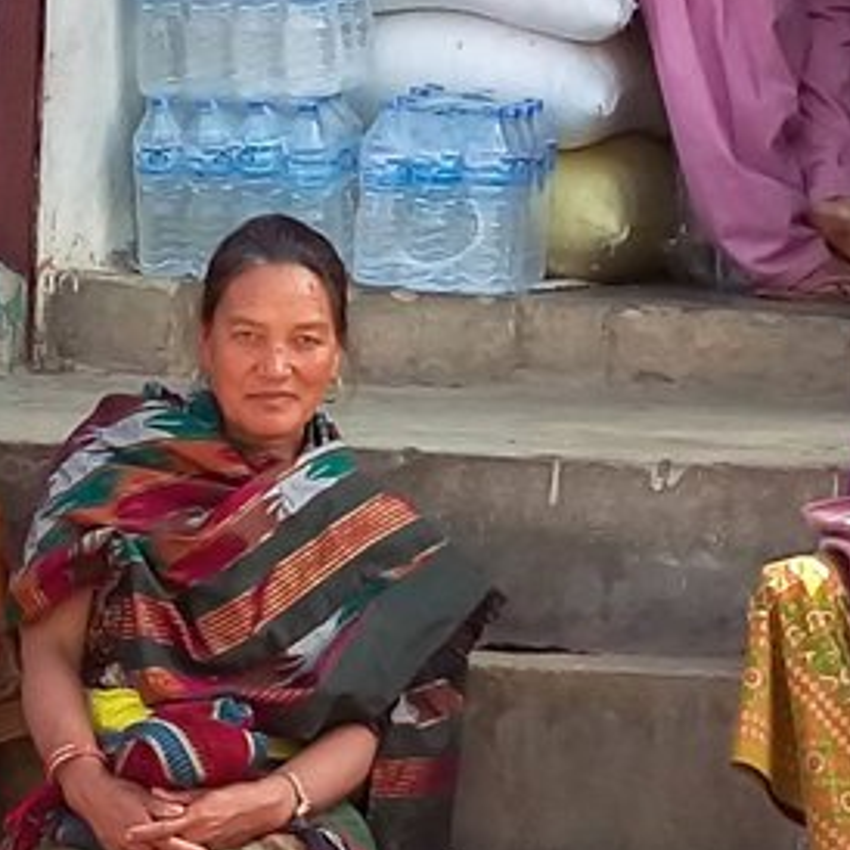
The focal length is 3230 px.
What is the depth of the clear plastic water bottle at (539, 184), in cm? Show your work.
Edge pixels: (536, 102), (539, 283)
Actual size: about 33.4 cm
Size in pixels = sqrt((539 - 536)^2 + (283 - 102)^2) = 181 px
Depth = focal length * actual size / size in pixels = 3230 * 33.4 / 181 = 596.0 cm
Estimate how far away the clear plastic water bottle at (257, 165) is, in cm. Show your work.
Edge pixels: (258, 102), (261, 214)
Actual size: about 20.4 cm
Size in pixels = sqrt((261 - 258)^2 + (214 - 102)^2) = 112 px
Depth = focal length * actual size / size in pixels = 3230 * 20.4 / 112 = 588.3 cm
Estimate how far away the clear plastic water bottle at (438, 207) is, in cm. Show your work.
Edge pixels: (441, 97), (441, 293)
Actual size: about 35.4 cm
Size in pixels = 293 - 97 = 196 px
Depth = focal length * actual size / size in pixels = 3230 * 35.4 / 196 = 583.4 cm
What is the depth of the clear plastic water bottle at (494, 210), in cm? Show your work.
Edge pixels: (500, 102), (498, 295)
Actual size: about 34.9 cm
Size in pixels = sqrt((500 - 498)^2 + (295 - 102)^2) = 193 px
Depth = focal length * actual size / size in pixels = 3230 * 34.9 / 193 = 584.1 cm
